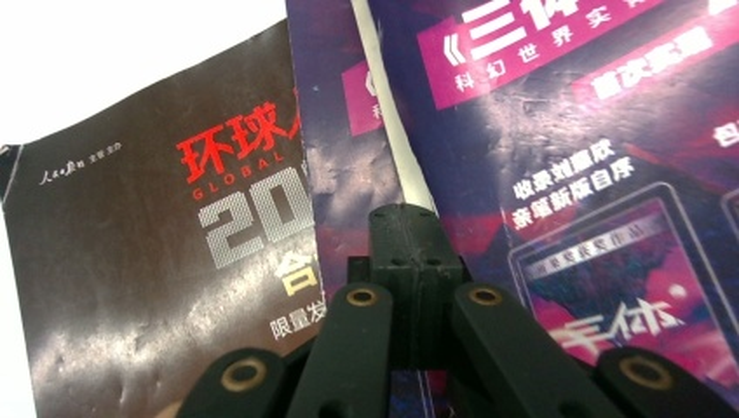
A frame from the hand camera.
Operator: Say the depth of the point at <379, 152>. A rough figure will do. Say it as you would aloud.
Robot: one hundred twenty-six millimetres
Operator: Is the point at <58, 185> located more distant from the camera compared to the point at <572, 96>? Write 1 for yes and 0 for no.
Robot: 1
Operator: What distance is the point at <211, 67> from the camera at? A rough figure will do. Say it as you would aloud.
Robot: one hundred forty-six millimetres
Operator: Depth estimate for the point at <138, 185>, please. A rough figure will do. Say it as you would aloud.
Robot: one hundred forty-one millimetres
Operator: I need to know if the point at <436, 270> is closer than 40 millimetres to the camera. Write 1 for yes and 0 for no.
Robot: 0
Operator: distance from camera to the point at <136, 295>? A rough figure will do. Say it as you would aloud.
Robot: one hundred thirty-one millimetres
Operator: Length of the straight line joining the point at <379, 152> and the point at <436, 270>? A rough figure will do. Say it as you would aloud.
Robot: sixty-two millimetres
Operator: Say how far the point at <136, 295> is from the point at <211, 67>. A rough figure will do. Say it as you would aloud.
Robot: eighty-nine millimetres
